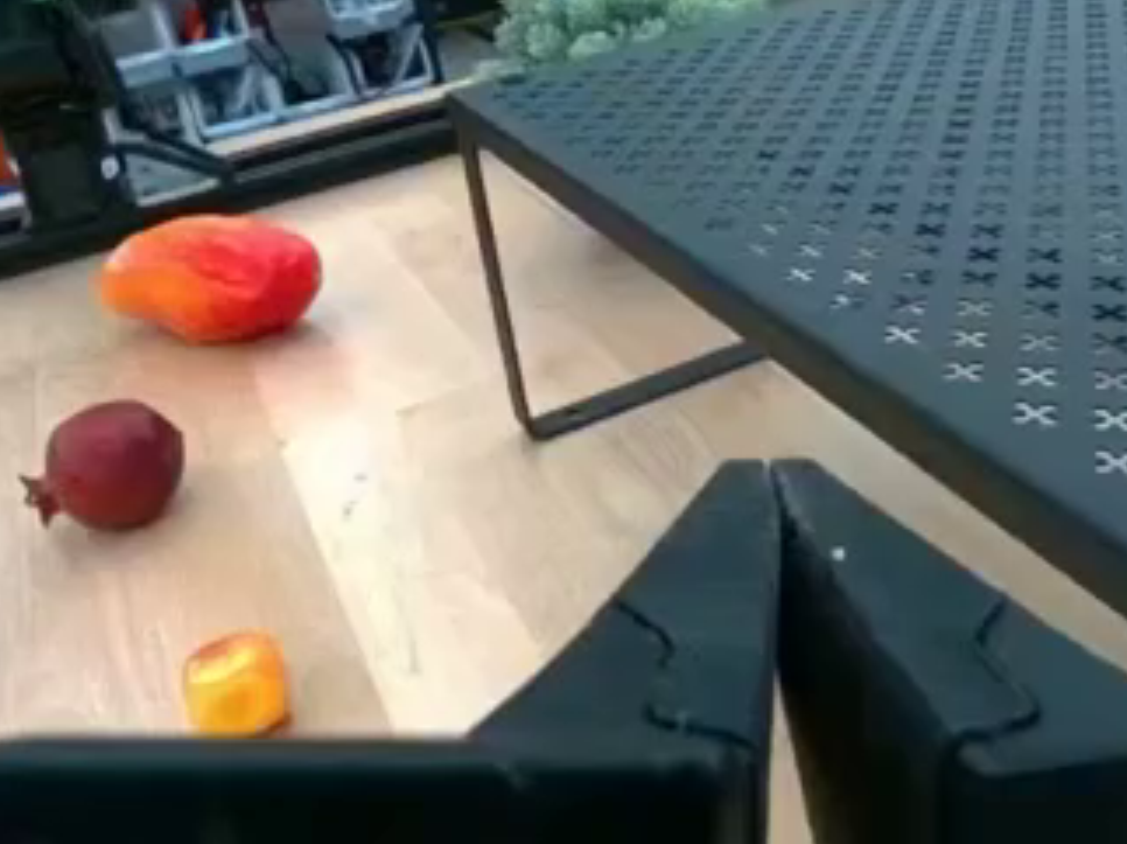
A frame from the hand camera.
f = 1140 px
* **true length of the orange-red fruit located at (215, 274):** 11.1 cm.
